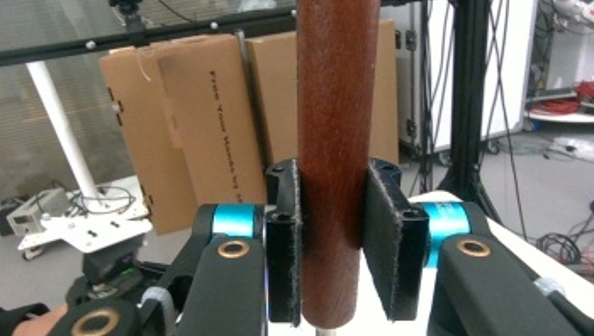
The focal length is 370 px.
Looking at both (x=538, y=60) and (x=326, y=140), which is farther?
(x=538, y=60)

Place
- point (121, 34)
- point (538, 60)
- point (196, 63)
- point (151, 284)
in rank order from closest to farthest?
point (151, 284)
point (121, 34)
point (196, 63)
point (538, 60)

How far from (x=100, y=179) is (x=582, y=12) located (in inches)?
132.55

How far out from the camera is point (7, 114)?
8.023 feet

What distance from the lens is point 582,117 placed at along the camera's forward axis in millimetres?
2416

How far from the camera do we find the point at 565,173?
2048 mm

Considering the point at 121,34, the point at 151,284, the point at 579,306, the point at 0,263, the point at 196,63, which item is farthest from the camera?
the point at 0,263

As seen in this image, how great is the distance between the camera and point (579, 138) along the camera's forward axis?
243.5 centimetres

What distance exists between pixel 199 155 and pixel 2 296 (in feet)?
4.134

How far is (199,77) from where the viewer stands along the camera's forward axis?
146.0 centimetres

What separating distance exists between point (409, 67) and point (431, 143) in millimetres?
963

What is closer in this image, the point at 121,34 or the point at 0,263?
the point at 121,34

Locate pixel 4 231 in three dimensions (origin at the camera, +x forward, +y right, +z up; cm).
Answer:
(231.1, -187.8, -40.8)

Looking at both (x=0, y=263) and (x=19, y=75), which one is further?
(x=19, y=75)

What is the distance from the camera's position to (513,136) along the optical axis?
8.563 ft

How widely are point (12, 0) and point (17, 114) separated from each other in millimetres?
717

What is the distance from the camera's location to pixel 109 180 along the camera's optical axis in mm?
2721

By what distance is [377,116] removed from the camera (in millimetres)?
2035

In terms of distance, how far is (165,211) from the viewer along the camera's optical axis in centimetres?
193.1

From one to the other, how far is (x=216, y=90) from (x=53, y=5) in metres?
1.650

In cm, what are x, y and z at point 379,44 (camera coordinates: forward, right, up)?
(192.2, 42.4, 63.5)

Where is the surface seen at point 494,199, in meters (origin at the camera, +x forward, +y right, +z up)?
(1.920, 1.027, -0.164)

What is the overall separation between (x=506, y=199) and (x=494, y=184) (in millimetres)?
175
